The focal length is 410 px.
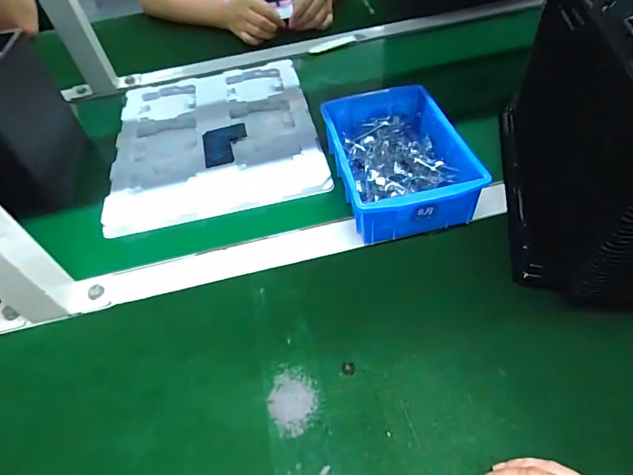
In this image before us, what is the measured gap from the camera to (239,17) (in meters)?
0.77

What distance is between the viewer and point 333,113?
51.6 cm

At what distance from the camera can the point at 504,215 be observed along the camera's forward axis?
17.39 inches

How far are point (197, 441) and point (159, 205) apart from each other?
29.0cm

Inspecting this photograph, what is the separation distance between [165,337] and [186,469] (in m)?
0.12

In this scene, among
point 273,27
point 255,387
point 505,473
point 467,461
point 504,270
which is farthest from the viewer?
point 273,27

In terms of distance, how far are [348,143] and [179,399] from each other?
335 mm

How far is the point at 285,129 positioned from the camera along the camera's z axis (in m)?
0.57

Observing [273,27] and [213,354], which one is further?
[273,27]

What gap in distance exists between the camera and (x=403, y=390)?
33.6 centimetres

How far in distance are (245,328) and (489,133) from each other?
0.41m

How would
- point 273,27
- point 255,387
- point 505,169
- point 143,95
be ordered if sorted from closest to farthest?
point 255,387
point 505,169
point 143,95
point 273,27

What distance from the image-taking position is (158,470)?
12.31 inches

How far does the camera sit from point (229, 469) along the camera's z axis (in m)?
0.31

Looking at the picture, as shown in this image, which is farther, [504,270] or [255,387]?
[504,270]

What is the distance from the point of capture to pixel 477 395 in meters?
0.33

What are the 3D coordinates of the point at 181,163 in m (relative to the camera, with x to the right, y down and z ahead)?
(-0.183, -0.101, 0.556)

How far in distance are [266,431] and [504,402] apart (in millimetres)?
189

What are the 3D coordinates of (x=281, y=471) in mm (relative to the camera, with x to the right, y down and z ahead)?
(-26, 175, 306)

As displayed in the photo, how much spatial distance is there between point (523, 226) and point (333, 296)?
0.669ft

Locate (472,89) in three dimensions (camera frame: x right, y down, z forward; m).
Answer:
(0.237, -0.225, 0.620)

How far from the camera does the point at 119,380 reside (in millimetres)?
368

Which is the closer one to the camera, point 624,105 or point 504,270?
point 624,105
